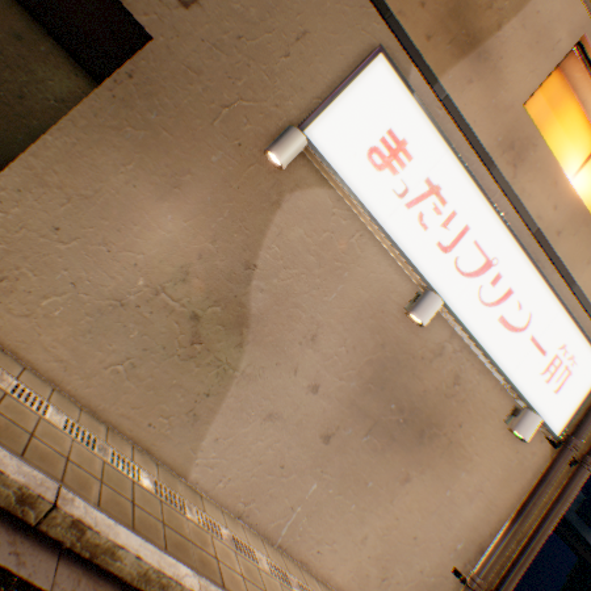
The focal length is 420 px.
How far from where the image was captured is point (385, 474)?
19.9ft

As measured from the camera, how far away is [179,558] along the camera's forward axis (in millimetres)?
3608

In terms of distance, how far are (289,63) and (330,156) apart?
46.4 inches

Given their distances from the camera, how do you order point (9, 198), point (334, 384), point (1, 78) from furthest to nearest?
point (1, 78), point (334, 384), point (9, 198)

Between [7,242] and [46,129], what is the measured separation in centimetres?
491

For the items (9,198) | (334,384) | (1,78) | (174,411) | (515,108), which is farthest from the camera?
(1,78)

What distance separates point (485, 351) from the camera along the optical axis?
6.10 meters

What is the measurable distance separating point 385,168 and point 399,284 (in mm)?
1553

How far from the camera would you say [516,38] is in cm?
578

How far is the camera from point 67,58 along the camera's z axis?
24.7ft

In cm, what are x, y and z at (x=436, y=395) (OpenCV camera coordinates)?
(200, 140, 621)

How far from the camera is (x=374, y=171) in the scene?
5027 mm

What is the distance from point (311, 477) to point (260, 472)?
720mm

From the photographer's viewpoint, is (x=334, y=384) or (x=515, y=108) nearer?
(x=334, y=384)

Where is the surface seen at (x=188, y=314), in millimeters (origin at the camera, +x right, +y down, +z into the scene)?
(-1210, 193, 4714)

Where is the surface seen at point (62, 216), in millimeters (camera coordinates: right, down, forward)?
(-2346, -811, 4088)

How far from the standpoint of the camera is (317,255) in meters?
5.18

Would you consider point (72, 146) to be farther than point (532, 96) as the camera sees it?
No

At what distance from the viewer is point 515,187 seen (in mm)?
6171

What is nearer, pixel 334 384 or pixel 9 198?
pixel 9 198

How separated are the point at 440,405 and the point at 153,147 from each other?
16.9 ft

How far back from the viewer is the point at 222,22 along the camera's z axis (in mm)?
4329

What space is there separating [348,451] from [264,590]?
1.93m
